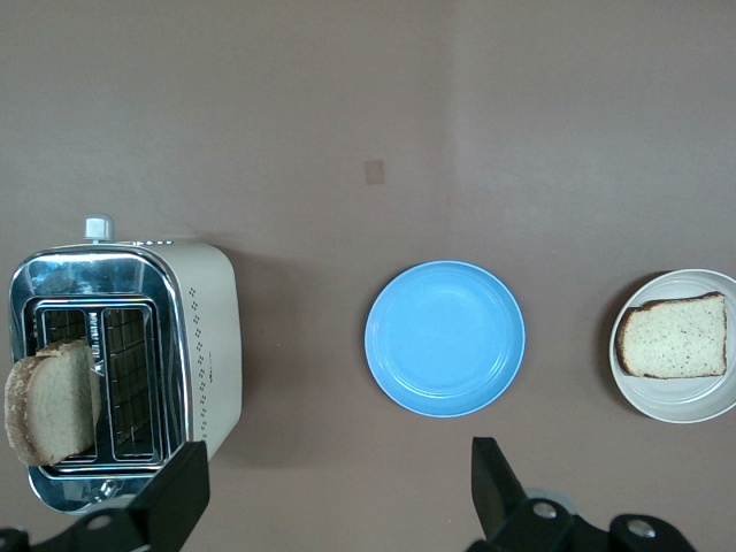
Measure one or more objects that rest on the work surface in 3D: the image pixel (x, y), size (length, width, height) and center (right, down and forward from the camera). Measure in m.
1. blue plate: [443, 338], [0.194, 0.192, 0.018], [0.096, 0.079, 0.563] m

